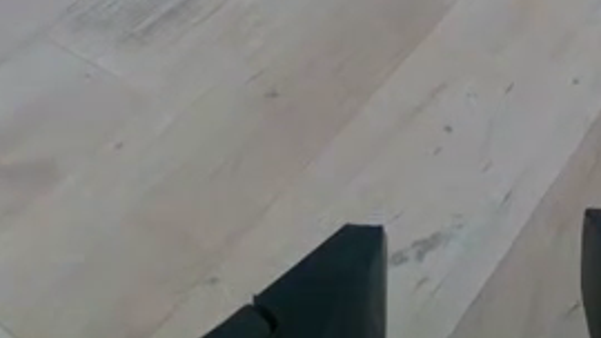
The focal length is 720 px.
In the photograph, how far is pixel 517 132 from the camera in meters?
0.144

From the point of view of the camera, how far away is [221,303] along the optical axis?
13.9 cm

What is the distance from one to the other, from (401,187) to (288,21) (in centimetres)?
6.1

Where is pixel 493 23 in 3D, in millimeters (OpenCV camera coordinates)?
(46, -34, 165)

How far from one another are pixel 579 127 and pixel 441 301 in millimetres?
47

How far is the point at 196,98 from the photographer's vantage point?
17.3 cm

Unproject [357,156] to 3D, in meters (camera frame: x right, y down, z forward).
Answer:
(0.012, -0.003, 0.151)

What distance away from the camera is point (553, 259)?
0.126 metres

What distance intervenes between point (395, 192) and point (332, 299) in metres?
0.068

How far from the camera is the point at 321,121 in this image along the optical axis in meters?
0.160

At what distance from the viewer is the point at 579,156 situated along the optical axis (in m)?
0.137

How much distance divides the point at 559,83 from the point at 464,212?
0.126 feet

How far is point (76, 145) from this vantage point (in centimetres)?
17.3

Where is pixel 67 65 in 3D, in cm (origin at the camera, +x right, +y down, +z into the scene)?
(-5.8, -2.7, 19.1)

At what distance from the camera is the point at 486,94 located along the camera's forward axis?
15.2cm

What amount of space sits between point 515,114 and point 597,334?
0.063 m

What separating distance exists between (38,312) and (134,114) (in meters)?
0.049

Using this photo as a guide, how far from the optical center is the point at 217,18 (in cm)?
18.9
